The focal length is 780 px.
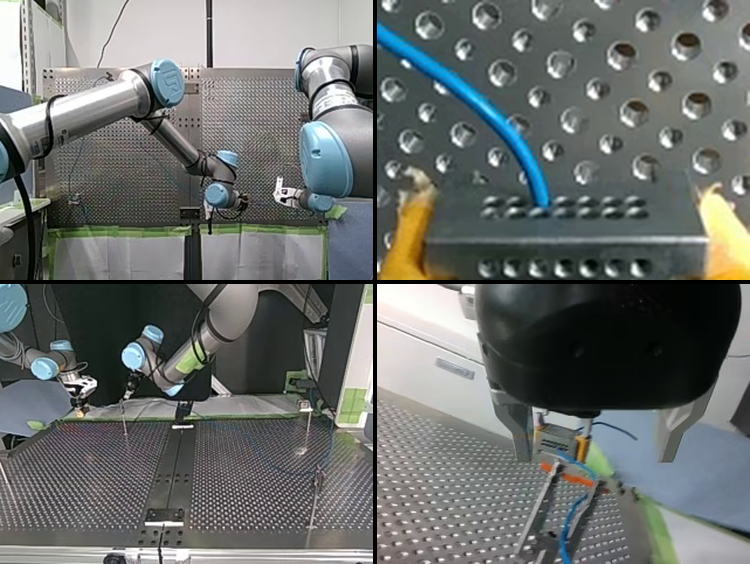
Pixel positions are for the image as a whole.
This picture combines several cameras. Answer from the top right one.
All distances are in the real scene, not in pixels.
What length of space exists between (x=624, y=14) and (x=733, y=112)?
0.152 ft

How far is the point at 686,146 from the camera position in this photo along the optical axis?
9.96 inches

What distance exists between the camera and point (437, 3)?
24.6 cm

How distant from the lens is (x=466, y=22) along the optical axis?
248 millimetres

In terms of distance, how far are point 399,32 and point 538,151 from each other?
0.061m

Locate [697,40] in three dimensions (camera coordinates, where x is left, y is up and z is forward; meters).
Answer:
(-0.042, 0.031, 0.243)

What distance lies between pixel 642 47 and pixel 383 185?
0.110 metres

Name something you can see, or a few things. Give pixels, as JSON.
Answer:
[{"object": "grey connector", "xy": [570, 232]}]

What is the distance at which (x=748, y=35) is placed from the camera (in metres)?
0.240

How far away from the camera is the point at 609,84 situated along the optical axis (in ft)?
0.815

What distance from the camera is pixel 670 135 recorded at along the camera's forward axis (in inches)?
10.10

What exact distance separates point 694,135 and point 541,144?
51mm

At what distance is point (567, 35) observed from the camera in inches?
9.57

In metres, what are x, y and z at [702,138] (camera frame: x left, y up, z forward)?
(-0.044, 0.000, 0.251)

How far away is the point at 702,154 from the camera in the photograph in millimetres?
256
